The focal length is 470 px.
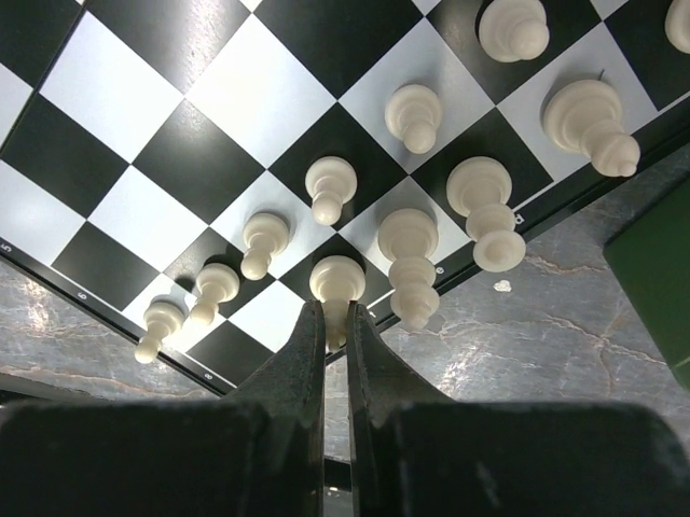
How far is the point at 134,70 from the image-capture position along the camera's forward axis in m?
0.131

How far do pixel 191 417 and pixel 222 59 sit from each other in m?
0.118

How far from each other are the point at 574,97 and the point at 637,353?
0.138 meters

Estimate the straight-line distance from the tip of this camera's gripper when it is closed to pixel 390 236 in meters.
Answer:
0.030

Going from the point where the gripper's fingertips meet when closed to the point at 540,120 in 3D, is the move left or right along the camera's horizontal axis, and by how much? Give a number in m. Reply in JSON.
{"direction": "right", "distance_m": 0.058}

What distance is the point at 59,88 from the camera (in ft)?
0.445

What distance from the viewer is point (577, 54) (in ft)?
0.396

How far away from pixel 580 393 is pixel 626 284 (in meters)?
0.093

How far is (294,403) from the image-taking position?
7.4 centimetres

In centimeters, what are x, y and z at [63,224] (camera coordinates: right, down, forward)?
(-10.1, -1.2, 16.5)

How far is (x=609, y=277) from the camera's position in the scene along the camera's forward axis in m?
0.182

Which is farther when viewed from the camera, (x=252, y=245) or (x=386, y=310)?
(x=386, y=310)

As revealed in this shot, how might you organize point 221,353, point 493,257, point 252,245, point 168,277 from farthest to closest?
1. point 221,353
2. point 168,277
3. point 252,245
4. point 493,257

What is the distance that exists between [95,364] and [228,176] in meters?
0.151

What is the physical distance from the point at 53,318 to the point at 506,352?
213mm

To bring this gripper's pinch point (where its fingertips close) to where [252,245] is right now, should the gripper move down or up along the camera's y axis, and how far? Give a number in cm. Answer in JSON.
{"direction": "up", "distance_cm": 2.2}

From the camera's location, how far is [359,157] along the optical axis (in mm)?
142

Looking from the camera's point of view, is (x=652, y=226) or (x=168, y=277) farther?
(x=168, y=277)

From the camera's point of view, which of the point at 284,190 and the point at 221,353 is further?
the point at 221,353

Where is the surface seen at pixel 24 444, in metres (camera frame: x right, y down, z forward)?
(-0.022, 0.013, 0.032)

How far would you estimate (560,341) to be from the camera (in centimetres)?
20.5

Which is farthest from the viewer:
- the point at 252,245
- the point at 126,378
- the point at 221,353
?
the point at 126,378

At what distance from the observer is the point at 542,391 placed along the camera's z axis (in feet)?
0.739

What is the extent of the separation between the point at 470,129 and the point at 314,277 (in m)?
0.072

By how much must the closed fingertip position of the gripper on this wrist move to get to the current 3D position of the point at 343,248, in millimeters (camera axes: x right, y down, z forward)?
(2, -22, 13)

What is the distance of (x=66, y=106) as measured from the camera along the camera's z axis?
13.9cm

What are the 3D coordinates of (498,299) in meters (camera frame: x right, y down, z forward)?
(0.064, 0.017, 0.193)
